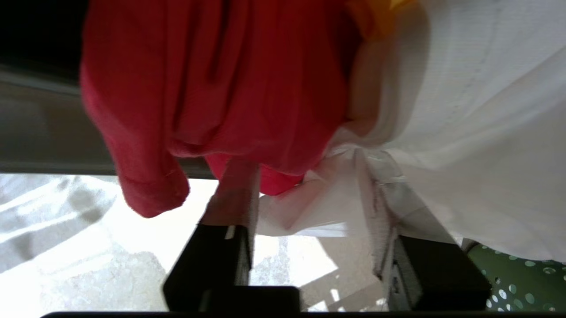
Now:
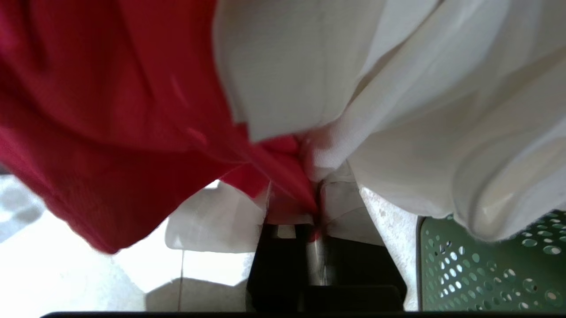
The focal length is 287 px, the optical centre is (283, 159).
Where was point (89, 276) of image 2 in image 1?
[136, 275]
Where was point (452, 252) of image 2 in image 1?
[500, 290]
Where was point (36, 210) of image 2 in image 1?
[98, 212]
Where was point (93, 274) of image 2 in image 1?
[139, 273]
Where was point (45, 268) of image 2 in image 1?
[99, 263]
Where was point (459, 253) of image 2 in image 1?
[509, 291]
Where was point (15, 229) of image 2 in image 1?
[80, 227]
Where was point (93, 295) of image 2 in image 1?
[137, 294]
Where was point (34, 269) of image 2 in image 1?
[90, 262]
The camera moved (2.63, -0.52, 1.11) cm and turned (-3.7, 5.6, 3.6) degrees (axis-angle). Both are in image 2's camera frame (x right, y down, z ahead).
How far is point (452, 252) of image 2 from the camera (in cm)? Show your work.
In image 1: (500, 290)
Lens distortion: small
Corrected for the turn = (500, 290) rotated by (3.7, -5.6, -3.6) degrees = (461, 249)
Parallax in x = 461 - 452 = 9 px, too small to triangulate
Estimated depth ≈ 56.6 cm
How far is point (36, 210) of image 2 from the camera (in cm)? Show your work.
In image 1: (98, 212)
Lens distortion: small
Corrected for the turn = (98, 212) rotated by (3.7, -5.6, -3.6) degrees = (61, 209)
Parallax in x = 61 - 36 = 25 px
Pixels from centre = 61 - 283 = -222 px
Depth = (focal length × move right - pixels from centre × move ahead) / parallax = (287 × 2.63 - (-222) × 1.11) / 25 = (754.81 - (-246.42)) / 25 = 1001.23 / 25 = 40.0 cm
